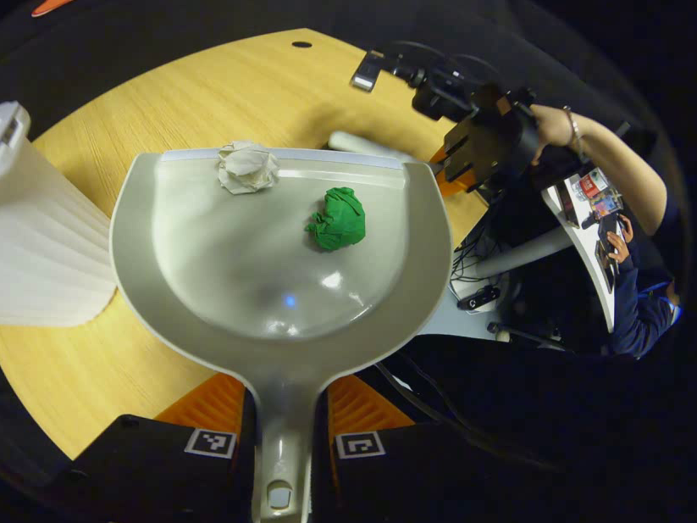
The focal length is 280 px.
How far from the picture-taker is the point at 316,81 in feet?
1.195

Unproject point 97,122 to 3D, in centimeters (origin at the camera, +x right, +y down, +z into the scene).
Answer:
(-40.3, -27.6, 24.1)

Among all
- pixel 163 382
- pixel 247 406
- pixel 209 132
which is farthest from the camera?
pixel 209 132

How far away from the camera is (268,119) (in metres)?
0.321

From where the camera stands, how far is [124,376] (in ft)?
0.596

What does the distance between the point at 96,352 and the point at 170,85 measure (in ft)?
1.640

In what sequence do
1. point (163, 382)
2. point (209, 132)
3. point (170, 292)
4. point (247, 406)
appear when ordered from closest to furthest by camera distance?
point (247, 406) < point (170, 292) < point (163, 382) < point (209, 132)

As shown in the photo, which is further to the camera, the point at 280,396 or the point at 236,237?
the point at 236,237

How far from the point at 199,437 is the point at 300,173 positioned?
17.1 cm

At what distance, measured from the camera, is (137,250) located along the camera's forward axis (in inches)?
4.72

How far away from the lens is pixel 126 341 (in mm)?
191

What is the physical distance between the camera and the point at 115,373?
180 millimetres

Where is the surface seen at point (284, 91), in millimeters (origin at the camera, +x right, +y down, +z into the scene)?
(-84, -313, 344)

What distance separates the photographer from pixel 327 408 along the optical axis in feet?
0.315

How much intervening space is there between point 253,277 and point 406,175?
0.134m

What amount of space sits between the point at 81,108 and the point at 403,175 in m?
0.593

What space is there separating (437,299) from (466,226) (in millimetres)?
251

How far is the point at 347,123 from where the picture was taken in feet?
1.157

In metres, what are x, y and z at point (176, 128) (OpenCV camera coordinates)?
(-0.233, -0.220, 0.280)

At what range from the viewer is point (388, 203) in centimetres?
18.2

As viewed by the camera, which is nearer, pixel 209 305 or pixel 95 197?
pixel 209 305

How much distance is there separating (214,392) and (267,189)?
0.138 meters

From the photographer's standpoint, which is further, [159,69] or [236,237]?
[159,69]
